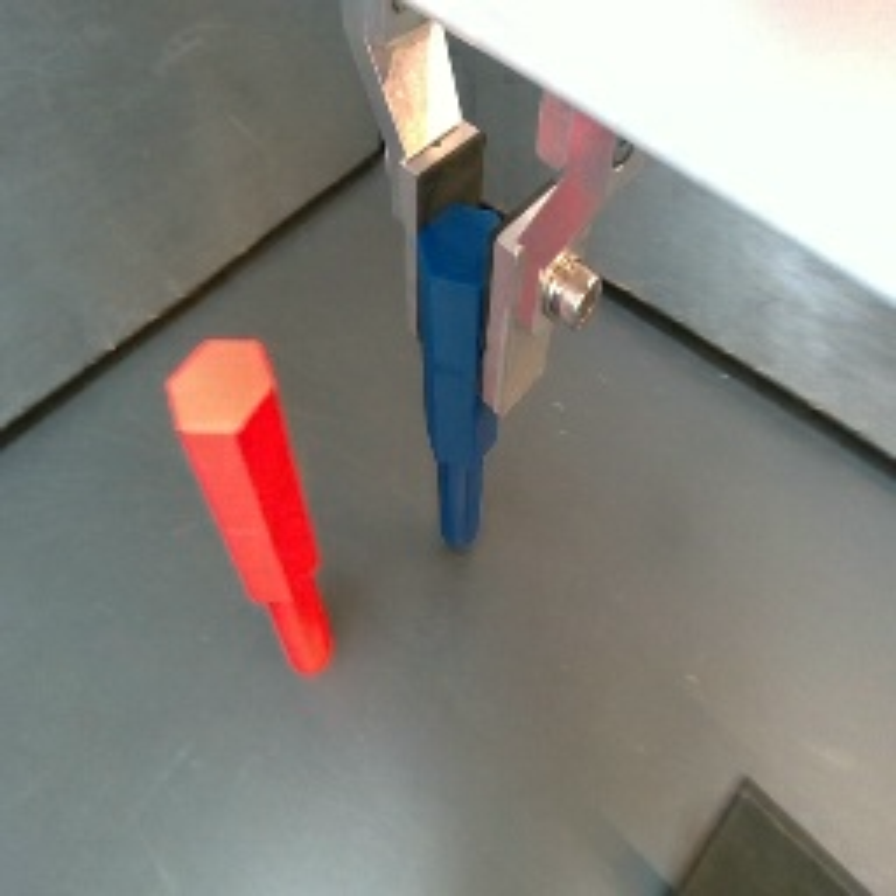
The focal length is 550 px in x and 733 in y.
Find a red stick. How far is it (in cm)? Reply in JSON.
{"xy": [225, 407], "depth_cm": 11.1}
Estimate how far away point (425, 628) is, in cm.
19.6
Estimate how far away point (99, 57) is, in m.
0.25
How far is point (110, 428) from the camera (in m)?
0.24
